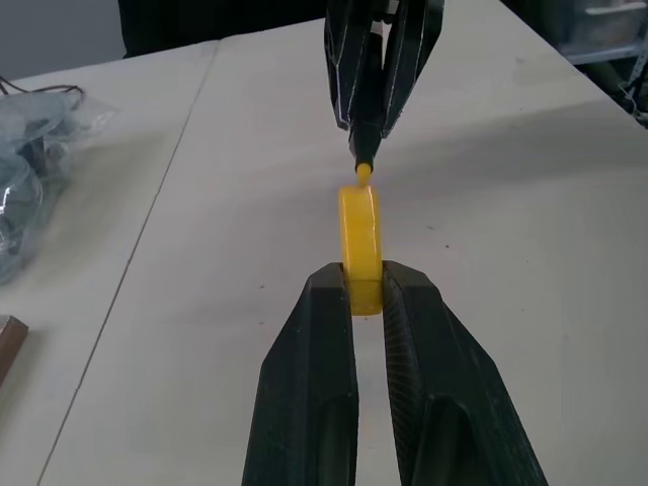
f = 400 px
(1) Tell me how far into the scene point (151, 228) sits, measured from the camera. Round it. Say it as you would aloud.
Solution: Thirty-one centimetres.
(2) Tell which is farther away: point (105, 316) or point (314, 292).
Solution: Point (105, 316).
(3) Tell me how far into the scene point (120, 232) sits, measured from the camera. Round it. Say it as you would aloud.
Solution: Thirty-one centimetres.
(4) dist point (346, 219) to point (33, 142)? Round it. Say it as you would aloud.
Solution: Thirty-three centimetres.
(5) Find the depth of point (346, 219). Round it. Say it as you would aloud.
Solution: Ten centimetres.
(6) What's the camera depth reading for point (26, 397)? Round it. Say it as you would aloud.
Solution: Twenty-two centimetres.
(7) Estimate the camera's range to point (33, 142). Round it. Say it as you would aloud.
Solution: Thirty-two centimetres.
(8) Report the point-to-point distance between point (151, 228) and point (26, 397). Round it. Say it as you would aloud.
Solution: Fourteen centimetres.
